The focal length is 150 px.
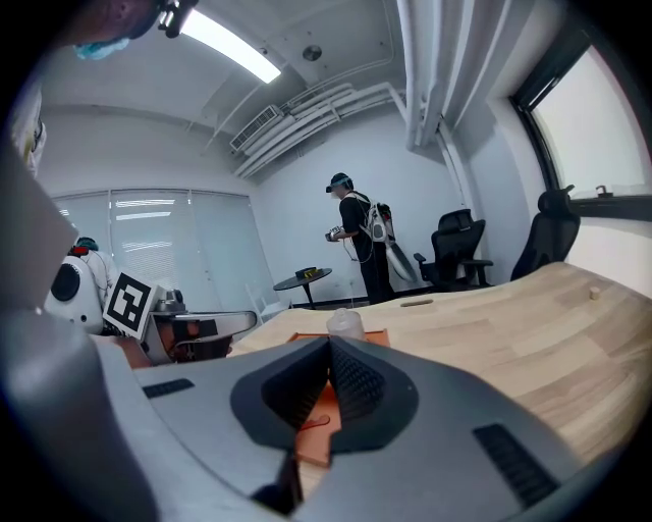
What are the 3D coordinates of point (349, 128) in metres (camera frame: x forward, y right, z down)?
(1.818, 0.319, -1.892)

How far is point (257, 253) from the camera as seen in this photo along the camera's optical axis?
2.443 metres

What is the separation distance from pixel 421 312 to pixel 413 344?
15.4 centimetres

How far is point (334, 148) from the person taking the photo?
195.8cm

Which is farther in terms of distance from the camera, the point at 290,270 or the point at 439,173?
the point at 290,270

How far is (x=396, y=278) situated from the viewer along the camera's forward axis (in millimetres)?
1929

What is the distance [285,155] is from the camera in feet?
7.472

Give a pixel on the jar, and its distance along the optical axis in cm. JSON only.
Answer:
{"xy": [343, 323], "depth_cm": 26.2}

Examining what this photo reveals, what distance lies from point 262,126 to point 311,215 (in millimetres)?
1408

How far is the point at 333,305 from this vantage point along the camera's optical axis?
7.721 ft

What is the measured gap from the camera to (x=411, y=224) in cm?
175.4

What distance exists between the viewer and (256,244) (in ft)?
8.059

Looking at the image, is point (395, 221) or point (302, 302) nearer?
point (395, 221)

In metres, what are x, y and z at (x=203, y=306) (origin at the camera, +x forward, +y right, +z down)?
(1.547, -1.533, 0.573)

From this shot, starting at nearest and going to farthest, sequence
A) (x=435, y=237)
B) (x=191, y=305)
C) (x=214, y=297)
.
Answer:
(x=435, y=237), (x=191, y=305), (x=214, y=297)

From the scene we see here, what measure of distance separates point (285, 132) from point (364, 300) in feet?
8.536

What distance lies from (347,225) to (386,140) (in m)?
1.476

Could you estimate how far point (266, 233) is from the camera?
8.585 feet
